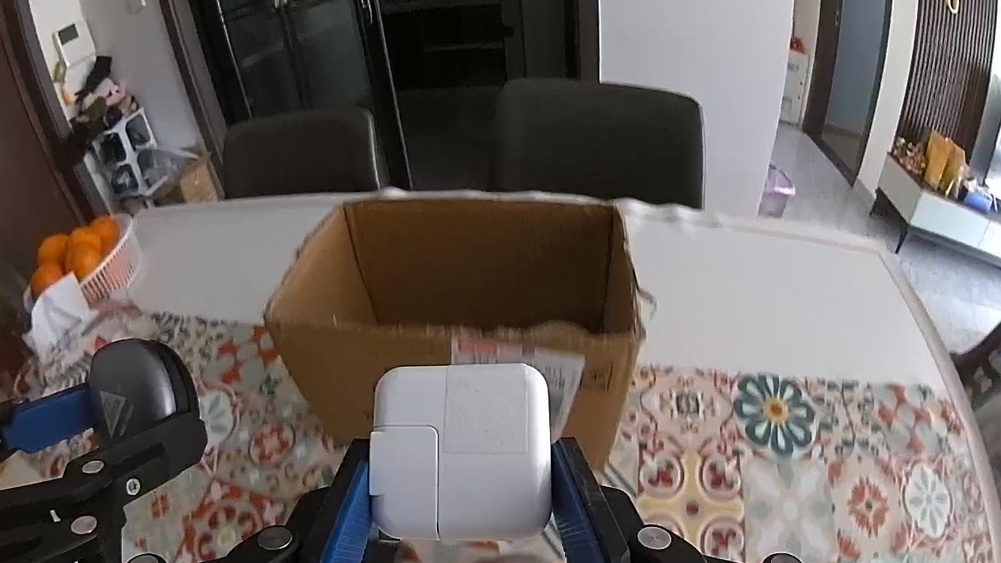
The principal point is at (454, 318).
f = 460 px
Query: Give three numbers, x, y, z, in centimeters: the position of the white charger relative to the camera, with axes x right, y down, z forward.
Result: (0.0, 2.8, 10.6)
